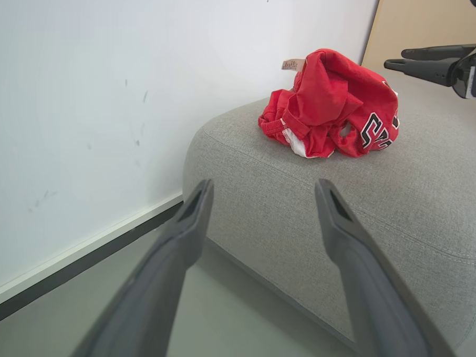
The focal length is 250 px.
- Estimate the clothing seen at <333, 115>'s real width, not how big it looks in the image.
- 6.9 in
- What distance separates the clothing seen at <333, 115> from the camera?
- 14.2 in
